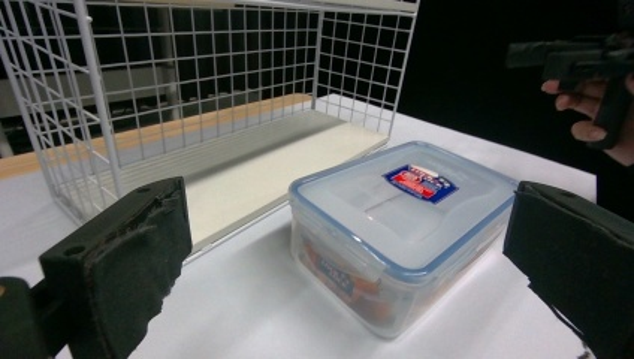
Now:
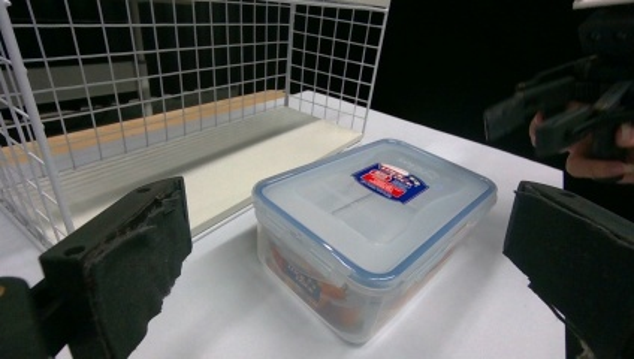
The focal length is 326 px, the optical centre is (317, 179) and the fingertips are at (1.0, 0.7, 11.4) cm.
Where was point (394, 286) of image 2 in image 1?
[427, 282]
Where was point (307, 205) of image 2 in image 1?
[341, 203]
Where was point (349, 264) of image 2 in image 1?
[383, 259]
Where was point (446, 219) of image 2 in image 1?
[477, 219]
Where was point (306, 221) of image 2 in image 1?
[341, 218]
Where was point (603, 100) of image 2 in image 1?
out of view
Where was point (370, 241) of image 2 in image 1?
[403, 239]
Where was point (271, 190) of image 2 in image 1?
[306, 189]
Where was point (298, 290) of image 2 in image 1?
[331, 286]
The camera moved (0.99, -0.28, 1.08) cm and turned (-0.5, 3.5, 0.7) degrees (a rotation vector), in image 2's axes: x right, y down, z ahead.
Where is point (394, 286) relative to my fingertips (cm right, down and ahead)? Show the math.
Same point in image 1: (427, 282)
Lens distortion: small
Without the rotation = (427, 282) rotated by (0.5, -3.5, -0.7) degrees = (406, 276)
Shift in x = 406 - 394 = 12 px
Pixels from centre = 406 - 317 = 89 px
Depth = (focal length * move right - pixels from centre * move ahead) / shift = (326 * 0.99 - 89 * 1.08) / 12 = (322.74 - 96.12) / 12 = 226.62 / 12 = 18.9 cm
Right of the camera = (x - centre x) * depth / focal length = (394 - 317) * 18.9 / 326 = 4.5 cm
Down from the camera = (y - centre y) * depth / focal length = (286 - 179) * 18.9 / 326 = 6.2 cm
From the fingertips = (right, down, depth) - fingertips = (4.5, 6.2, 18.9) - (1.0, 0.7, 11.4) = (3.5, 5.5, 7.5) cm
Is that point where the fingertips would close? no
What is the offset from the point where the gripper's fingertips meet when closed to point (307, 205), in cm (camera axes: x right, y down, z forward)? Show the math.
Same point in image 1: (341, 203)
Lens distortion: small
Without the rotation = (341, 203) rotated by (0.5, -3.5, -0.7) degrees = (321, 200)
Shift in x = 321 - 307 = 14 px
Pixels from centre = 321 - 317 = 4 px
Depth = (focal length * move right - pixels from centre * move ahead) / shift = (326 * 0.99 - 4 * 1.08) / 14 = (322.74 - 4.32) / 14 = 318.42 / 14 = 22.7 cm
Right of the camera = (x - centre x) * depth / focal length = (307 - 317) * 22.7 / 326 = -0.7 cm
Down from the camera = (y - centre y) * depth / focal length = (205 - 179) * 22.7 / 326 = 1.8 cm
From the fingertips = (right, down, depth) - fingertips = (-0.7, 1.8, 22.7) - (1.0, 0.7, 11.4) = (-1.7, 1.1, 11.3) cm
Is that point where the fingertips would close? no
